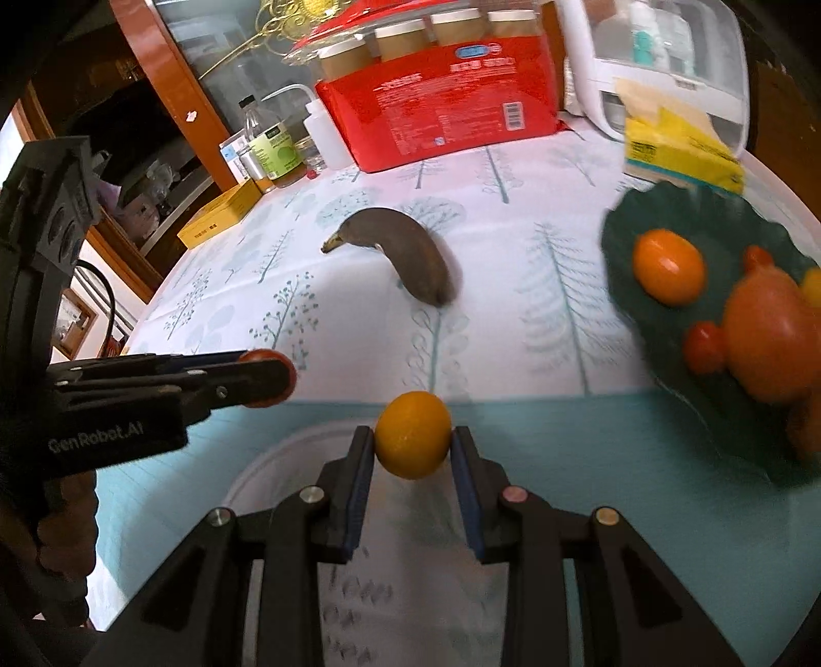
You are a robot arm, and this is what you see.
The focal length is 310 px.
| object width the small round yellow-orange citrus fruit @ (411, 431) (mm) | 29 |
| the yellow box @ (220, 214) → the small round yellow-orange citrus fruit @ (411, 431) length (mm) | 550 |
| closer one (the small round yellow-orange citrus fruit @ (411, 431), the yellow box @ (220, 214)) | small round yellow-orange citrus fruit |
